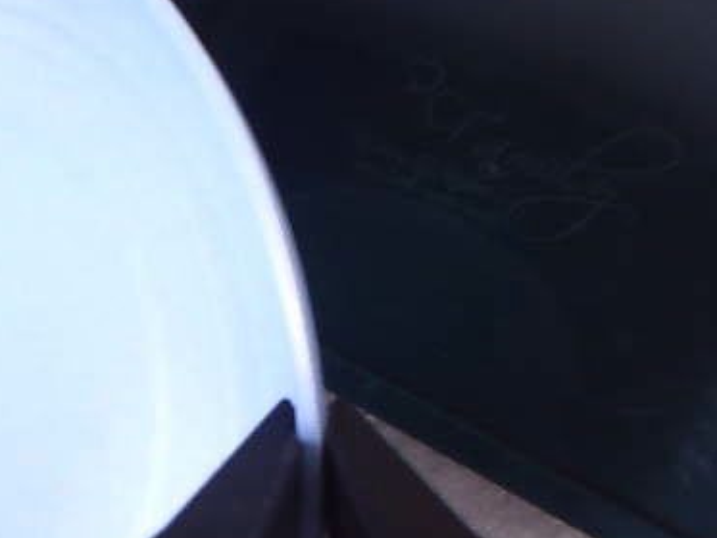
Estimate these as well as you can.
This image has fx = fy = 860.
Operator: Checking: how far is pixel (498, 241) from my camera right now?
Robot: About 25.2 cm.
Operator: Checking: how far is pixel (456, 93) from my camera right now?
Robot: About 26.2 cm.
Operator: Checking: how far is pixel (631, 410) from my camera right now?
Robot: About 23.6 cm.
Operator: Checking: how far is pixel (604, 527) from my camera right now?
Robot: About 23.3 cm.
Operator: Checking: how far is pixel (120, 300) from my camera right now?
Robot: About 14.7 cm.
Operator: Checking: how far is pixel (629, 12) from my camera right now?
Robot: About 24.8 cm.
